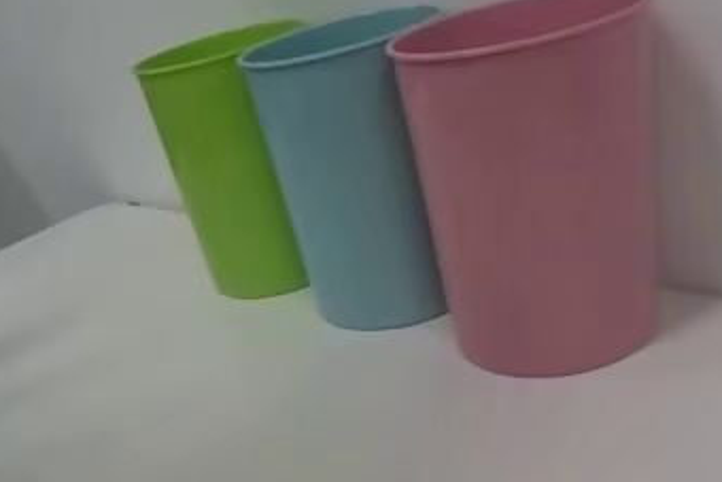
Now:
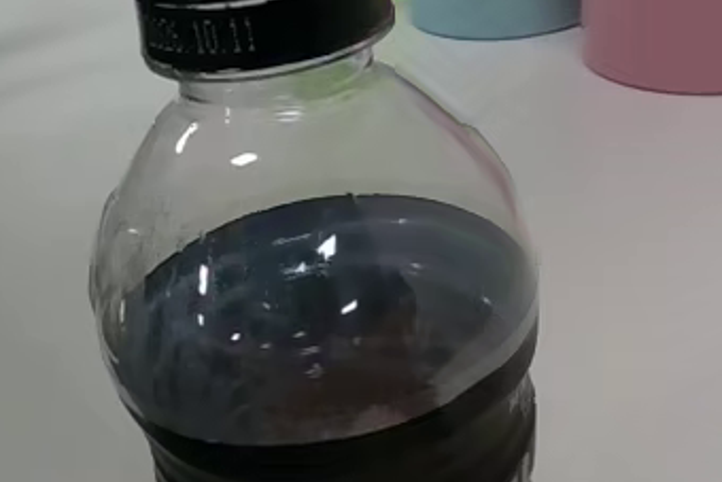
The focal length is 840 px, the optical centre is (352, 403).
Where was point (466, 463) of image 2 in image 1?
out of view
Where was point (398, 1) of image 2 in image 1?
[302, 291]
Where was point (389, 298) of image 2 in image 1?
out of view
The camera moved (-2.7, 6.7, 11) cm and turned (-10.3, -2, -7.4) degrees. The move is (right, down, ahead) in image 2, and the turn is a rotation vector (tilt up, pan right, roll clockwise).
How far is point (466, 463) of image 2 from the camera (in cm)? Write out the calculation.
Same point in image 1: out of view, so can't triangulate
Depth ≈ 12.2 cm
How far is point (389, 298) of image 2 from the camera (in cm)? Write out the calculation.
Same point in image 1: out of view, so can't triangulate
Depth ≈ 10.9 cm
